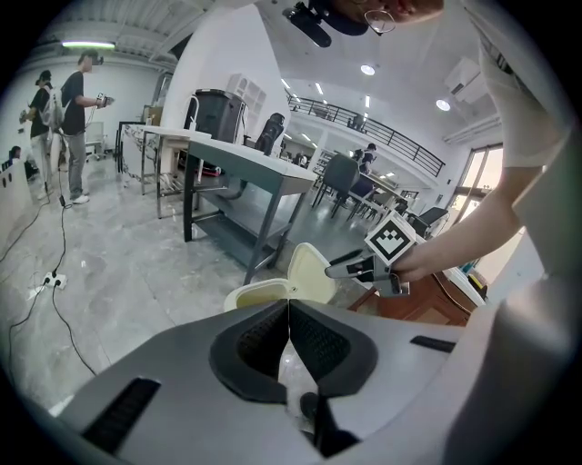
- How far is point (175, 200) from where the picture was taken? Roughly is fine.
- About 133 centimeters
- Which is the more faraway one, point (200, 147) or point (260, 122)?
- Point (260, 122)
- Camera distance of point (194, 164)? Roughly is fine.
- About 69 centimeters
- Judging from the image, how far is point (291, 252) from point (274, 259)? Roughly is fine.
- About 16 centimeters
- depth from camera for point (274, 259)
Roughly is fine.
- About 106 centimeters
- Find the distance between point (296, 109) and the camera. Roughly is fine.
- About 493 centimeters
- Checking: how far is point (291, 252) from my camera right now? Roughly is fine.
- About 101 centimeters
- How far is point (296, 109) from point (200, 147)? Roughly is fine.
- About 675 centimeters
